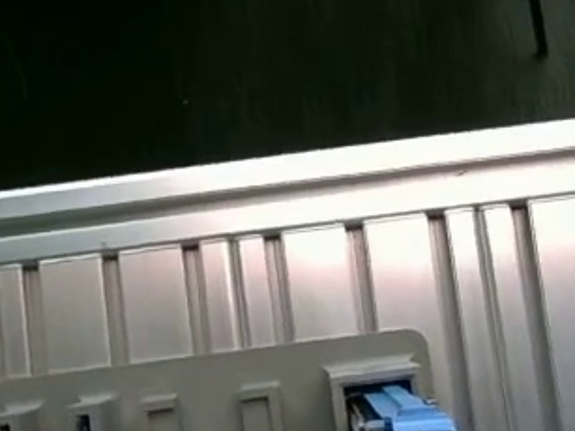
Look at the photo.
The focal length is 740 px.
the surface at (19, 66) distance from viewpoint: 118.6 cm
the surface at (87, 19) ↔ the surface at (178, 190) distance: 92.8 cm
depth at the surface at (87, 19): 119.4 cm
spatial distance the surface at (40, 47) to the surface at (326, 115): 47.1 cm
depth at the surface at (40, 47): 119.0 cm
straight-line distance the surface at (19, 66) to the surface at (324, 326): 99.2 cm
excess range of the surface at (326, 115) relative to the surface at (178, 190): 78.4 cm
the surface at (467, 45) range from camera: 115.6 cm
